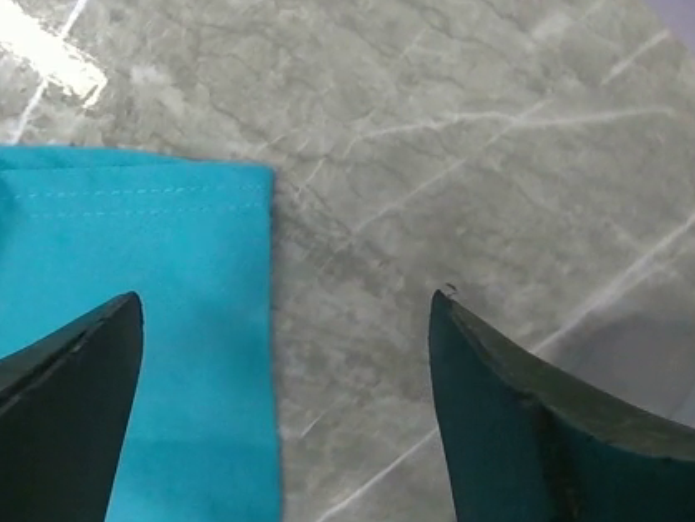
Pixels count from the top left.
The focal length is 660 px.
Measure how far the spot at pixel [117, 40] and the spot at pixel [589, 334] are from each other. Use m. 0.192 m
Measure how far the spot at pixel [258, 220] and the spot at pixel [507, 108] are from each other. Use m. 0.093 m
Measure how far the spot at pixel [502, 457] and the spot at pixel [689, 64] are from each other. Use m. 0.199 m
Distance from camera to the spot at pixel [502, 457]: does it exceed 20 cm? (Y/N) N
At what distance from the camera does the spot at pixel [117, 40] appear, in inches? 7.4 in
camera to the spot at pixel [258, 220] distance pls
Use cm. 20.7 cm
